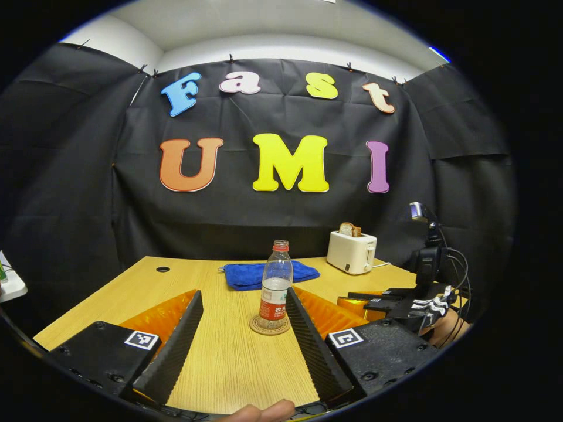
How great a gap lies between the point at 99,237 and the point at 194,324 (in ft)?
2.667

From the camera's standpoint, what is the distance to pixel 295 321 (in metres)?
0.112

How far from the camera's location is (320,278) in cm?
59.5

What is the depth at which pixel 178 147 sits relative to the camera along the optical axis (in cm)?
70.9

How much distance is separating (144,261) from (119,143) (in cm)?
67.5

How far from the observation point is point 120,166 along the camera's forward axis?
2.014 ft

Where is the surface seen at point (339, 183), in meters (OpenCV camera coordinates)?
(0.269, -0.142, 0.819)

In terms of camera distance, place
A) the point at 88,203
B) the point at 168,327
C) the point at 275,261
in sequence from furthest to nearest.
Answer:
the point at 88,203
the point at 275,261
the point at 168,327

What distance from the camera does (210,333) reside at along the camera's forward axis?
271 millimetres

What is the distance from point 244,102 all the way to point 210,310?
0.947 metres

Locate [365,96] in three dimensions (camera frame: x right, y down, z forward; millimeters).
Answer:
(567, -790, 869)

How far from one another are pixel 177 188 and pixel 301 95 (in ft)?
2.621

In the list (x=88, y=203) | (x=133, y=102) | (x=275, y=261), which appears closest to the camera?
(x=275, y=261)

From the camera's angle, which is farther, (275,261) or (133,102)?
(133,102)

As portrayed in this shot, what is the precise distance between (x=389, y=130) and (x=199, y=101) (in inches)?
41.17

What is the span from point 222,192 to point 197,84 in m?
0.733

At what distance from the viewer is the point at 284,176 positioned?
762 mm

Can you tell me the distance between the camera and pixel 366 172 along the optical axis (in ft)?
2.722

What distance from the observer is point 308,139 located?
2.570ft

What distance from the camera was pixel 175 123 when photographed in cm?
71.3

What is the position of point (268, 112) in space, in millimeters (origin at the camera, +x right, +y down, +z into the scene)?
(-37, -522, 763)

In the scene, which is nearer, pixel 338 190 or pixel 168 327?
pixel 168 327

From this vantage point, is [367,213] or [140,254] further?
[367,213]
